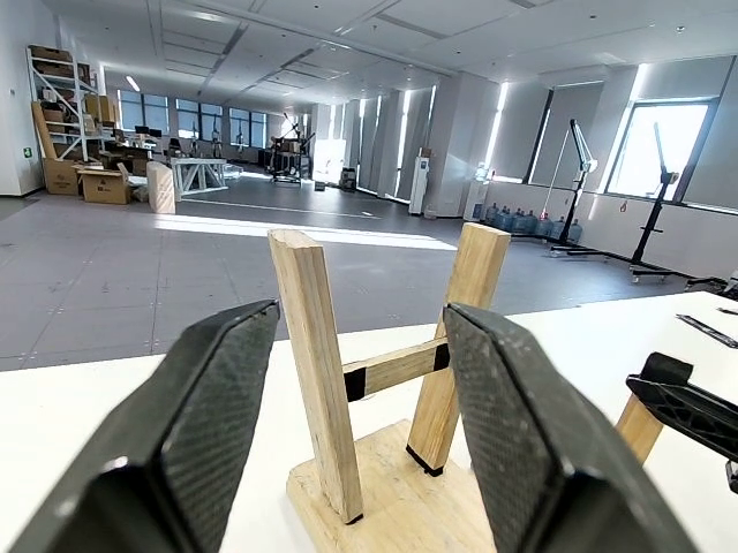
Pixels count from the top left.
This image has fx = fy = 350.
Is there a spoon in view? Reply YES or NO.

NO

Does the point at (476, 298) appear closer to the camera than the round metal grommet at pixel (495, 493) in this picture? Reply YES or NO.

No round metal grommet in view, so I can't say.

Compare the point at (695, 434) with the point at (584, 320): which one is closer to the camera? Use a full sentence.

Between the point at (695, 434) and the point at (584, 320), the one closer to the camera is the point at (695, 434).

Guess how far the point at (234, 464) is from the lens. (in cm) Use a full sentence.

The point at (234, 464) sits 7.2 centimetres from the camera.

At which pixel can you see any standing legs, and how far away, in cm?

(317, 381), 21.2 centimetres

